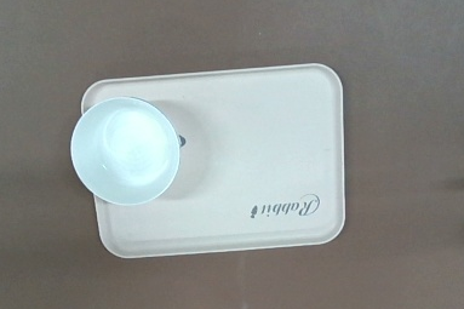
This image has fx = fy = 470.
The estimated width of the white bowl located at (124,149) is 12 centimetres.
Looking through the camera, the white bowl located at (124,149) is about 55 centimetres away.
